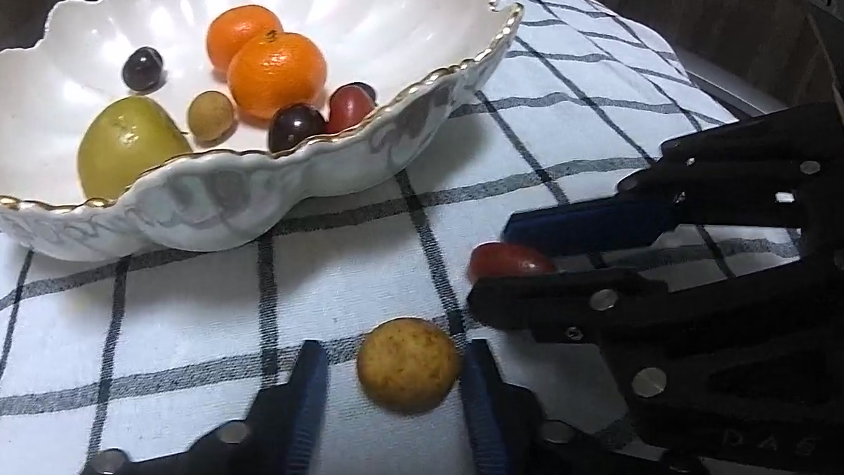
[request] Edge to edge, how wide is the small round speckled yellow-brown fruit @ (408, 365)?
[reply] 2.6 centimetres
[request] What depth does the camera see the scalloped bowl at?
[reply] 23.1 centimetres
